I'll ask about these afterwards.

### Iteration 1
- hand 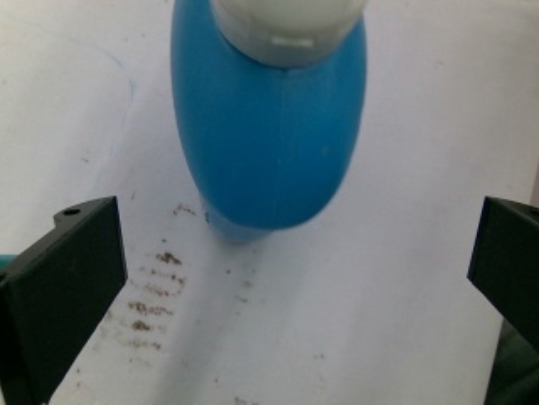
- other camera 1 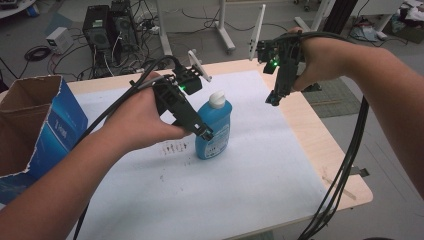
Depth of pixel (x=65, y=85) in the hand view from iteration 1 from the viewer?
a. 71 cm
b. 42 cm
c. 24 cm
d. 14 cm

c


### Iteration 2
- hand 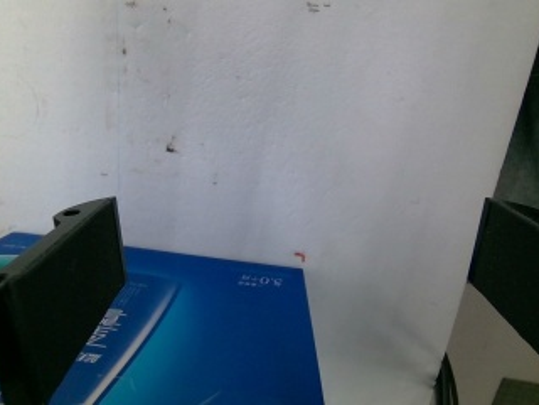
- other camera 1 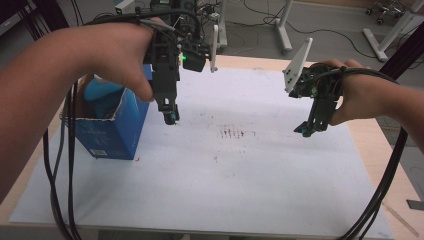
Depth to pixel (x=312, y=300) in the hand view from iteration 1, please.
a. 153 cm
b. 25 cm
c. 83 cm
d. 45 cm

b

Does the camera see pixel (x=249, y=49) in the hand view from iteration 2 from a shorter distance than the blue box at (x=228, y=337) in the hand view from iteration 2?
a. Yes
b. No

b

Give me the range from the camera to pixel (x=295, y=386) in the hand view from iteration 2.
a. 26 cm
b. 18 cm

b

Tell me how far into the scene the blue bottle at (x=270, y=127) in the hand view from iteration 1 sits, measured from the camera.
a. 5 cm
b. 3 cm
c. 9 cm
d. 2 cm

c

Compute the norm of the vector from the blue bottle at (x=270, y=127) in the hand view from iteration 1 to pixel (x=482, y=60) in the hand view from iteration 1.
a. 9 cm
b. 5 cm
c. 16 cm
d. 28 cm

d

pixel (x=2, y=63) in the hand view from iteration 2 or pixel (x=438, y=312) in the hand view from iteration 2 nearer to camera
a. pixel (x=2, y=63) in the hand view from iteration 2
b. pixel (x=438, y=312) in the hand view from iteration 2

a

